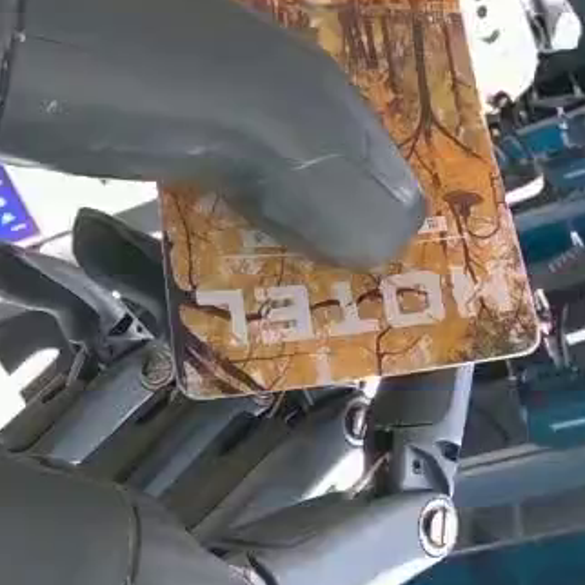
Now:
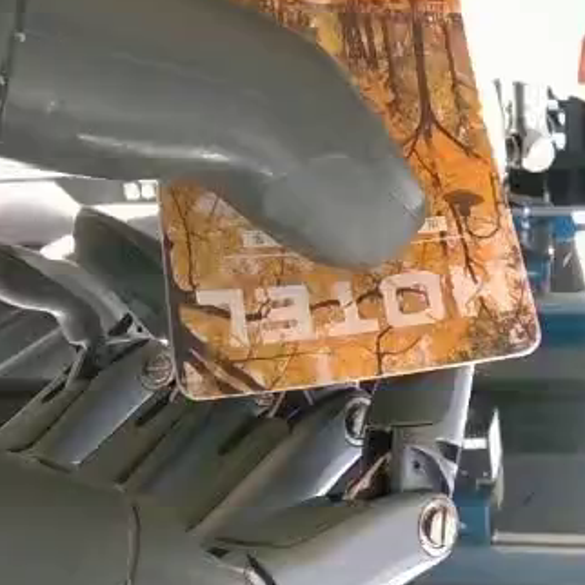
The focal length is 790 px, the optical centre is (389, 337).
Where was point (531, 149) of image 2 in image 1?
[557, 27]
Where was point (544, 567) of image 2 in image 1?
out of view
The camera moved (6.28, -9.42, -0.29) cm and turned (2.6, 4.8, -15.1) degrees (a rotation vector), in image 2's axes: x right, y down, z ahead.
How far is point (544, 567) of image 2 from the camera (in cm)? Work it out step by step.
Same point in image 1: out of view, so can't triangulate
Depth: about 236.0 cm
